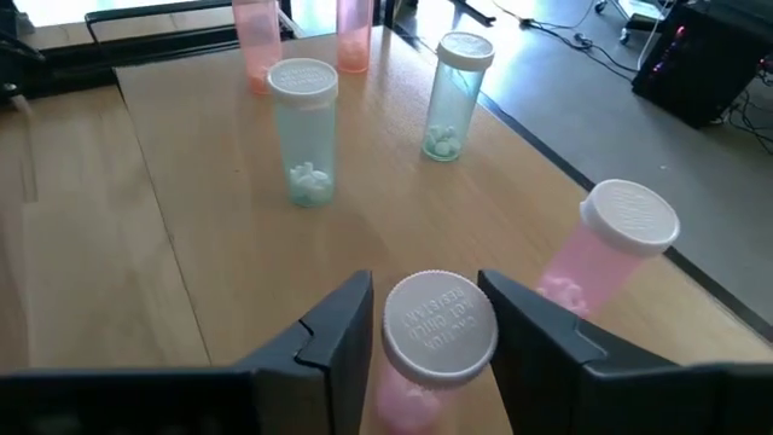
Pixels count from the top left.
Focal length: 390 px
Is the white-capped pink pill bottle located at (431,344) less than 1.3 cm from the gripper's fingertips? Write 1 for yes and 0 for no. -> 0
